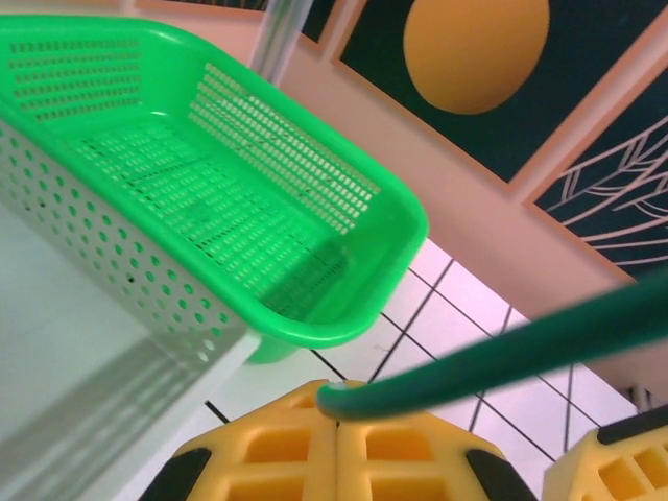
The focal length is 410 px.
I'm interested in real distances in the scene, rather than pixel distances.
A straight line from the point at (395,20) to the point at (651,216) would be 412 millimetres long.
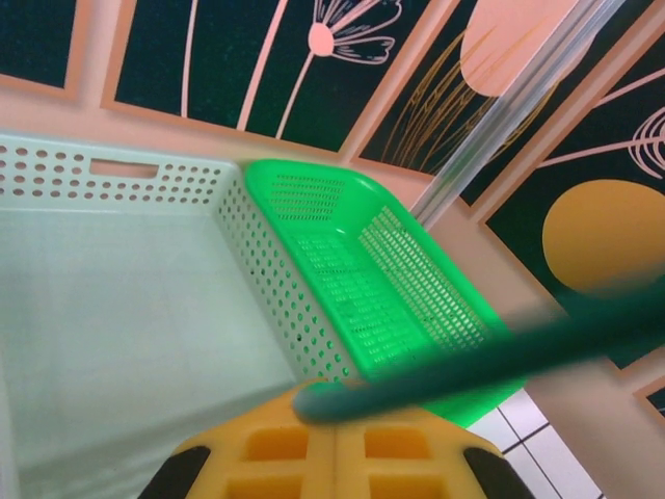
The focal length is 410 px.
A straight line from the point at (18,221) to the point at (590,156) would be 742 millimetres long.
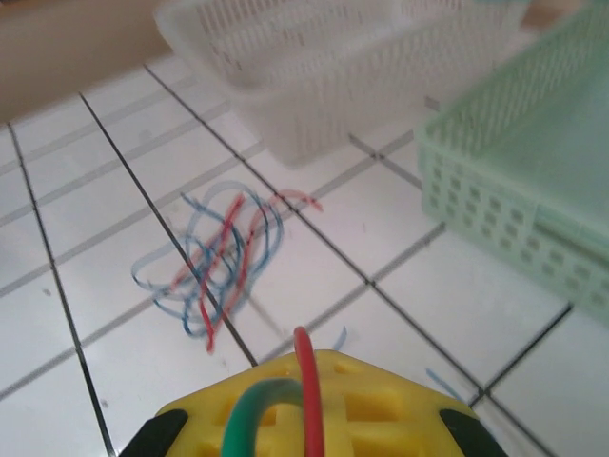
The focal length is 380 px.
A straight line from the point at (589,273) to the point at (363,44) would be 411 millimetres long.
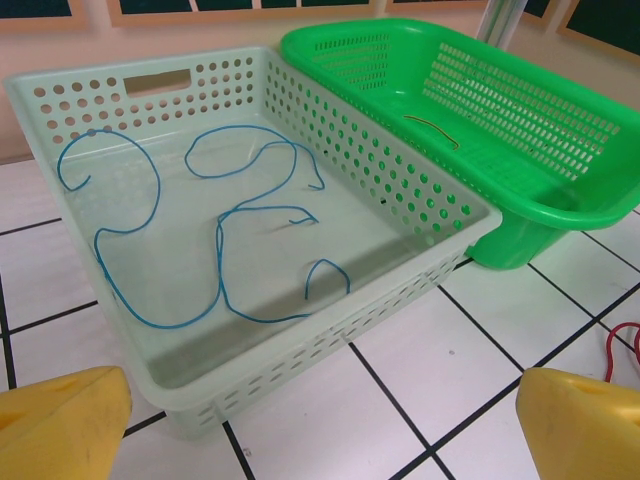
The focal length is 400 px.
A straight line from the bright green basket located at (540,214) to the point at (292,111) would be 279 millimetres long.
